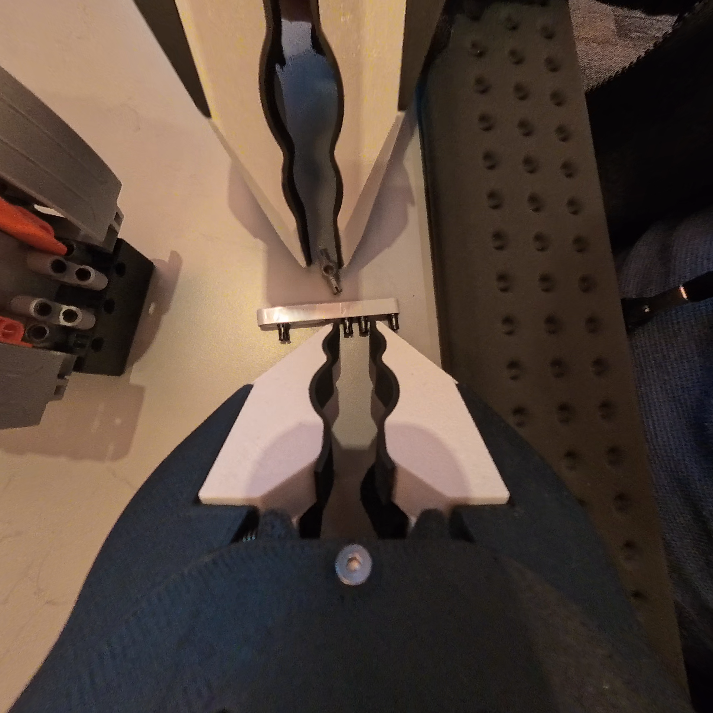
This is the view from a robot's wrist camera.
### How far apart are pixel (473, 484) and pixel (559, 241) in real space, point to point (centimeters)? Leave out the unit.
14.9

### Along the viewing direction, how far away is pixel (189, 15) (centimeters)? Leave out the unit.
8.5

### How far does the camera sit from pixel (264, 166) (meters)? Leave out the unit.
0.110

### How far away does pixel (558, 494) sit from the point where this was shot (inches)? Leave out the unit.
2.5

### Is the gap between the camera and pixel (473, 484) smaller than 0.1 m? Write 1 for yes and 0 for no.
1

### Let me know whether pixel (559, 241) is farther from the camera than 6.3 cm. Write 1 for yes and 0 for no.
1

